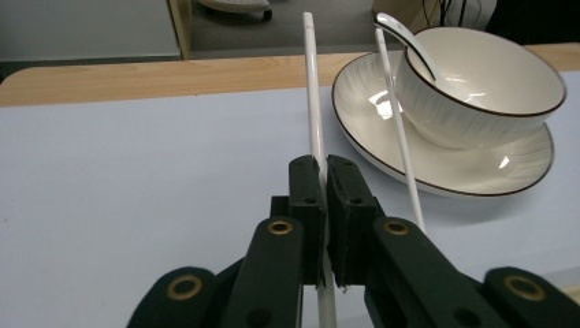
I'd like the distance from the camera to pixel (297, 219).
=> 77 millimetres
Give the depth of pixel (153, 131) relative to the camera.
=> 254 millimetres
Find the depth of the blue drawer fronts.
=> can't see any blue drawer fronts
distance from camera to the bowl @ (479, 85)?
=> 252 millimetres
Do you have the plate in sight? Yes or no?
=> yes
